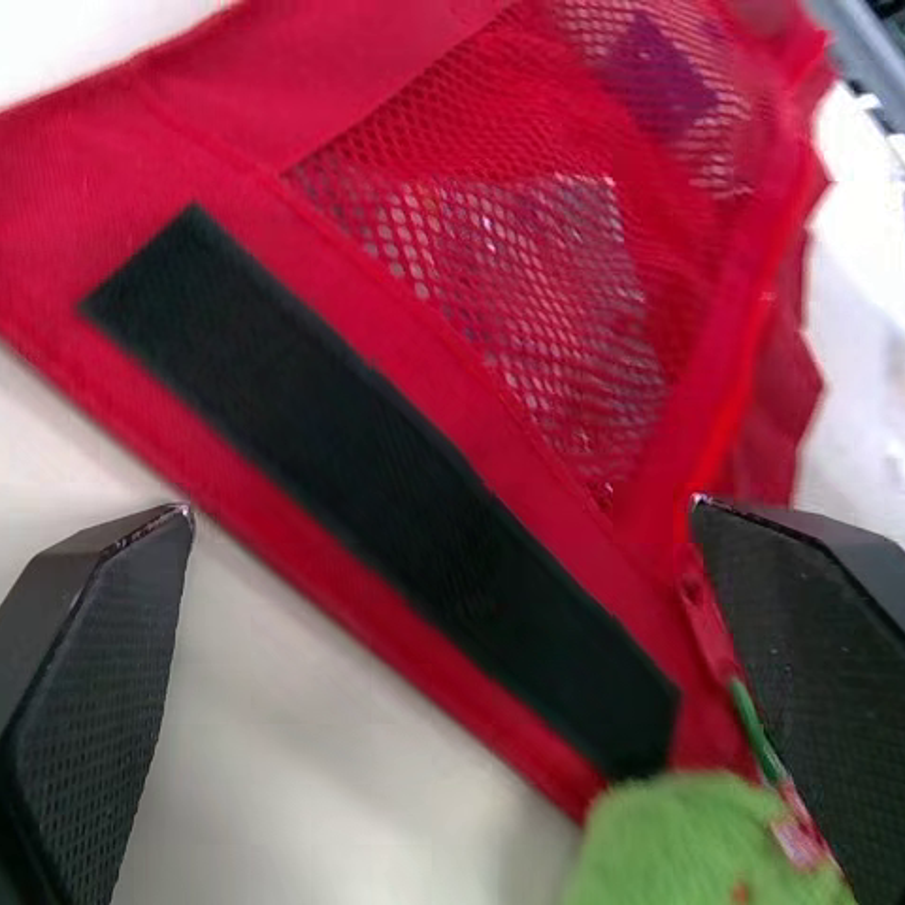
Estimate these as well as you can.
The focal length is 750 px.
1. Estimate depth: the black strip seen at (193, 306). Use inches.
The camera is 4.1 inches from the black strip seen at (193, 306).
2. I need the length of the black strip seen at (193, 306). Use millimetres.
It comes to about 116 millimetres.
